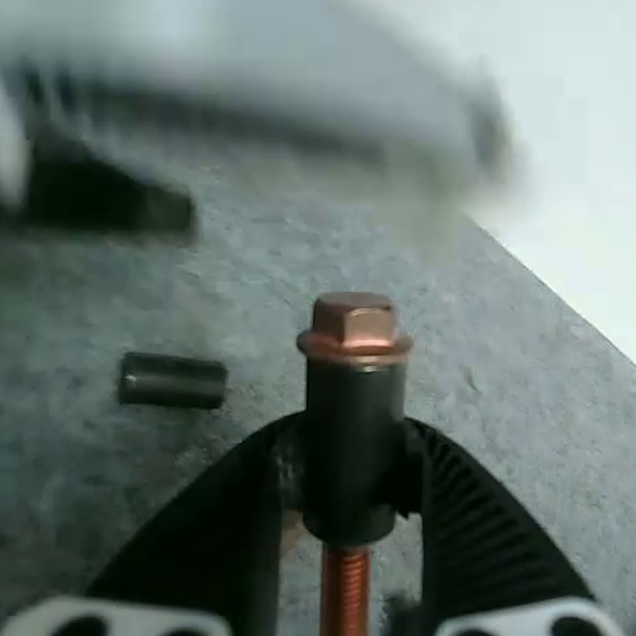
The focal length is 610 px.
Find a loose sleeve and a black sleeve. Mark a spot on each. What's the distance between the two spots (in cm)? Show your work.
Loose sleeve: at (172, 381), depth ≈ 20.4 cm
Black sleeve: at (351, 415), depth ≈ 10.9 cm
Difference across the image ≈ 6.5 cm
Depth difference = 20.4 − 10.9 = 9.5 cm
Distance = √(difference across the image² + depth difference²) = √(6.5² + 9.5²) = 11.5 cm
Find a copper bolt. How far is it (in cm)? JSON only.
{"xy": [354, 328], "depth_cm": 11.0}
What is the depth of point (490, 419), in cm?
29.7
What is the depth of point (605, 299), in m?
0.425
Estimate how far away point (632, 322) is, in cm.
41.9
